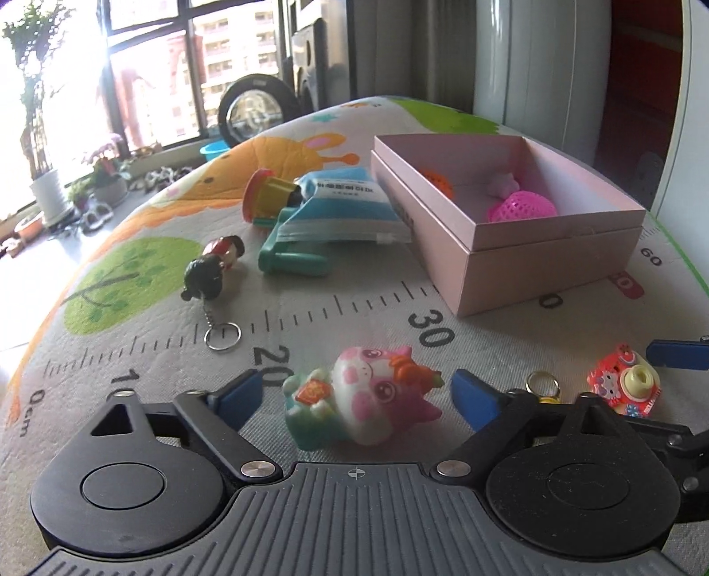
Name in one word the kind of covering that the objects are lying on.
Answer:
Mat
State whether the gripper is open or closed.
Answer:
The gripper is open.
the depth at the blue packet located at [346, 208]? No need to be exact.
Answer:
about 247 mm
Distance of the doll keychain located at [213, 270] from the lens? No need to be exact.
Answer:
about 217 mm
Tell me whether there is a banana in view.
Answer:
No, there is no banana in view.
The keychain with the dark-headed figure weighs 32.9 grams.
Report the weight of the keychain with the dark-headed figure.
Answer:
The keychain with the dark-headed figure weighs 32.9 grams.
